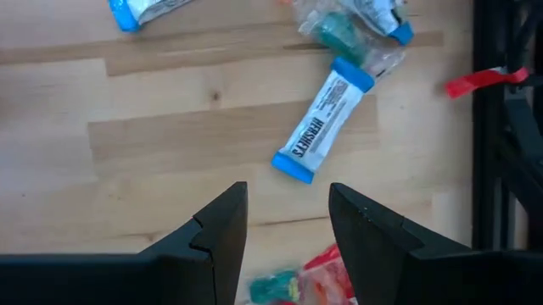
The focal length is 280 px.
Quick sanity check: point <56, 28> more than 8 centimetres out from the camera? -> Yep.
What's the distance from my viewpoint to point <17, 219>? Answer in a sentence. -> The estimated depth of point <17, 219> from the camera is 20.3 centimetres.
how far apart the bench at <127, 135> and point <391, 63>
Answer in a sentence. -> Taking depth into account, the bench at <127, 135> and point <391, 63> are 19.9 centimetres apart.
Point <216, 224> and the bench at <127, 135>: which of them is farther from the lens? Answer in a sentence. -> From the camera's viewpoint, the farther of point <216, 224> and the bench at <127, 135> is the bench at <127, 135>.
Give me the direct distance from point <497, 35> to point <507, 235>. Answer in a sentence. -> Measured in 3D, the distance from point <497, 35> to point <507, 235> is 15.7 centimetres.
